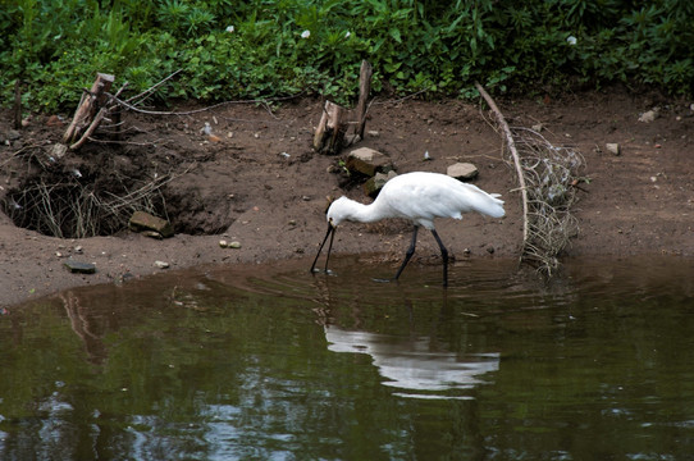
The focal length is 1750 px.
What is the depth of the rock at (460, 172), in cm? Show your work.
Endpoints: (446, 170), (478, 172)
Actual size ≈ 35.6 cm
Size in pixels = √((478 - 446)² + (172 - 170)²) = 32 px
Distance from the camera = focal length · actual size / size in pixels = 1750 · 35.6 / 32 = 1946.9 cm
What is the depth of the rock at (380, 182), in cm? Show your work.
Endpoints: (392, 170), (366, 195)
Actual size ≈ 38.2 cm
Size in pixels = √((392 - 366)² + (195 - 170)²) = 36 px
Distance from the camera = focal length · actual size / size in pixels = 1750 · 38.2 / 36 = 1856.9 cm
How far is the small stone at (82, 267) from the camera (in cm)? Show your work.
Endpoints: (63, 263), (96, 269)
Actual size ≈ 29.2 cm
Size in pixels = √((96 - 63)² + (269 - 263)²) = 34 px
Distance from the camera = focal length · actual size / size in pixels = 1750 · 29.2 / 34 = 1502.9 cm
